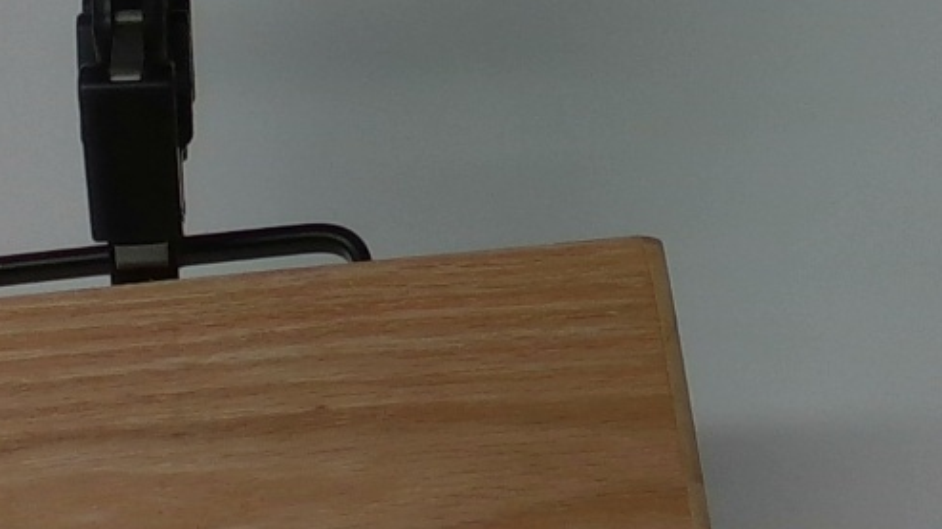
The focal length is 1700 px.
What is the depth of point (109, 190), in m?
0.530
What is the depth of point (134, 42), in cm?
50.4
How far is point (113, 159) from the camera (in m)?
0.499
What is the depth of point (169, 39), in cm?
53.7
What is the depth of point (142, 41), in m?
0.514
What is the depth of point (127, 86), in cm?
48.8
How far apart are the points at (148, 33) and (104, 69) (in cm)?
2.6
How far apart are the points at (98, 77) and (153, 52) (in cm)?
3.0
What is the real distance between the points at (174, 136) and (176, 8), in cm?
4.9
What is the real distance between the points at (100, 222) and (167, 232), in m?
0.020
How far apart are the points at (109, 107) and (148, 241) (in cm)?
6.0
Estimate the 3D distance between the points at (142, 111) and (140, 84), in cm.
0.9
